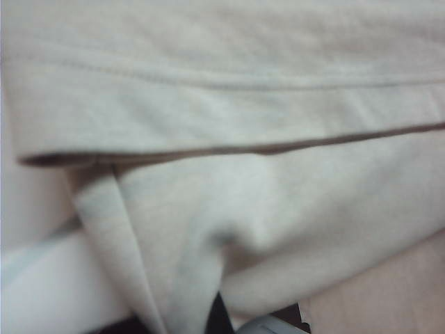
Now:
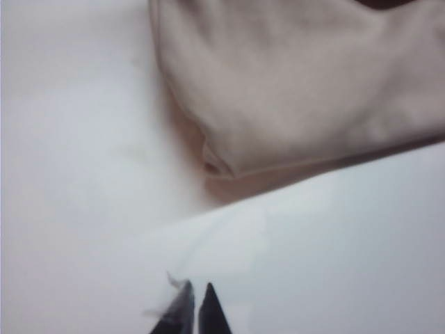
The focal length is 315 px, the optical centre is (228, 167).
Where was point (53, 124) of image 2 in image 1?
out of view
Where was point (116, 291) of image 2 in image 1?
out of view
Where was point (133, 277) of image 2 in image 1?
out of view
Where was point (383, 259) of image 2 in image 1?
out of view
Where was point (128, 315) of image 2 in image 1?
out of view
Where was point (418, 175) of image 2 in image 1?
out of view
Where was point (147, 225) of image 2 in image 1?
out of view
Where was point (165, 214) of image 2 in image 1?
out of view
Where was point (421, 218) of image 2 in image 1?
out of view
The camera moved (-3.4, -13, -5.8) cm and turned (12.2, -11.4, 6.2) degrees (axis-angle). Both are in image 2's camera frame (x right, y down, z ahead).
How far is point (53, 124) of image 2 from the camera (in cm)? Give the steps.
Same point in image 1: out of view, so can't triangulate
Depth: about 18.7 cm
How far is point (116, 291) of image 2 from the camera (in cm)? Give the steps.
Same point in image 1: out of view, so can't triangulate
Depth: about 17.1 cm
